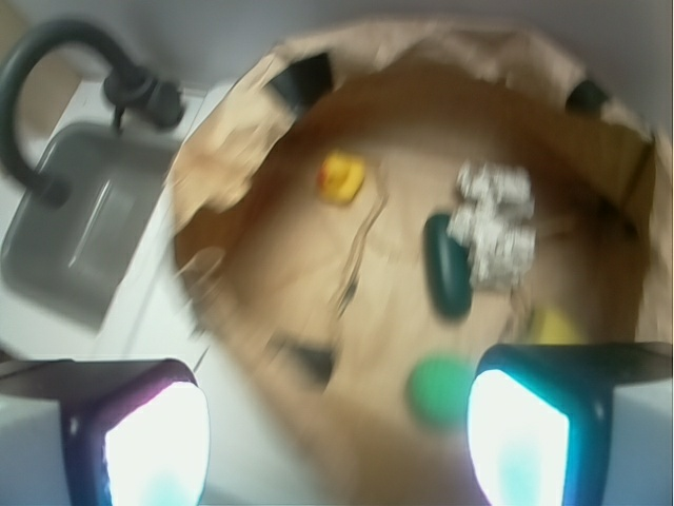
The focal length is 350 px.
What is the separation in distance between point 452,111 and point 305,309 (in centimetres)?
16.5

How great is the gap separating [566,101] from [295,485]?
26.5cm

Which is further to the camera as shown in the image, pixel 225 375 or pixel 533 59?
pixel 225 375

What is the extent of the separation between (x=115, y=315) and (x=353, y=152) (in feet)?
0.722

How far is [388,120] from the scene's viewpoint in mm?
247

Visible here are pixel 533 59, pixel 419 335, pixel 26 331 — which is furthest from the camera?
pixel 26 331

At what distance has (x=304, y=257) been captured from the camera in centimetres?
24.7

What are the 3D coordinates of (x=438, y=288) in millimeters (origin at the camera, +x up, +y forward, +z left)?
(-19, 217, -74)

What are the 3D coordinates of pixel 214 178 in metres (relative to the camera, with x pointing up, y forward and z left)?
(0.037, 0.163, 0.050)

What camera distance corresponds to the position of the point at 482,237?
7.92 inches

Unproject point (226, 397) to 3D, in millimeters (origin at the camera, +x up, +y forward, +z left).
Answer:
(-95, 235, 64)

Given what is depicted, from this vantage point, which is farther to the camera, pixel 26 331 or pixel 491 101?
pixel 26 331

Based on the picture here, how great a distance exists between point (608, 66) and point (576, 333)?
0.533 ft

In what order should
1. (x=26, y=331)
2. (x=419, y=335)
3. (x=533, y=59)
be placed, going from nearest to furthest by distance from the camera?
(x=533, y=59) → (x=419, y=335) → (x=26, y=331)

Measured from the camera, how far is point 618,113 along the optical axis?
0.479ft

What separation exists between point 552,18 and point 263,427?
0.304m

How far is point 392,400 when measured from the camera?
21.6 centimetres

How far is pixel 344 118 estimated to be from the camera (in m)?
0.255

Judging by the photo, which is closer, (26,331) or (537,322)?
(537,322)

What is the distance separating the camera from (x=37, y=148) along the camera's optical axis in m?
0.394

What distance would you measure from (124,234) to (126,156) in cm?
8.4

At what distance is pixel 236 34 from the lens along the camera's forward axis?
26.5 cm

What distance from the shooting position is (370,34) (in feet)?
0.587
